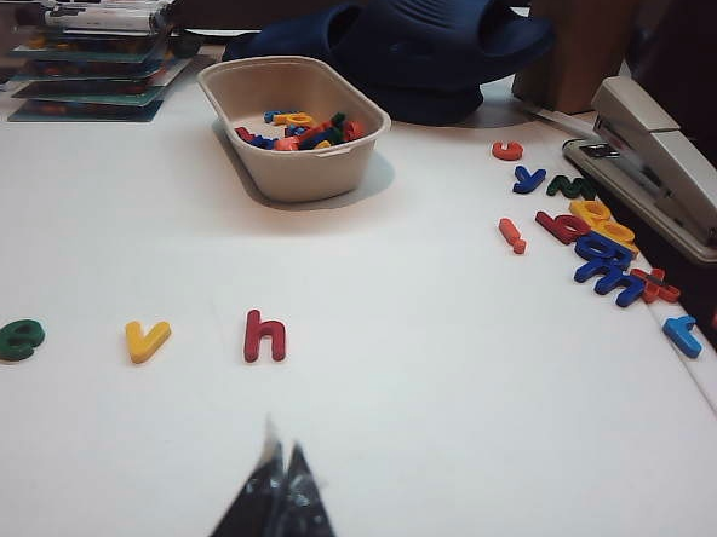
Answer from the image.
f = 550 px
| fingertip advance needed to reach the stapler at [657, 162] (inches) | 10.9 |
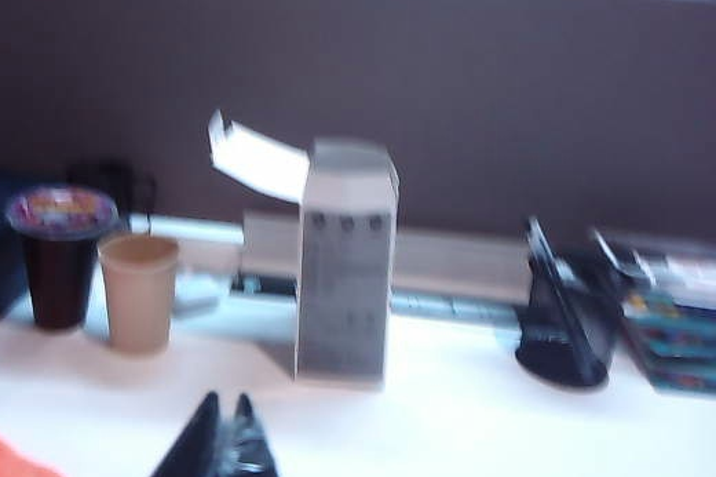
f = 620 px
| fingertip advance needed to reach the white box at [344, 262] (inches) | 13.7 |
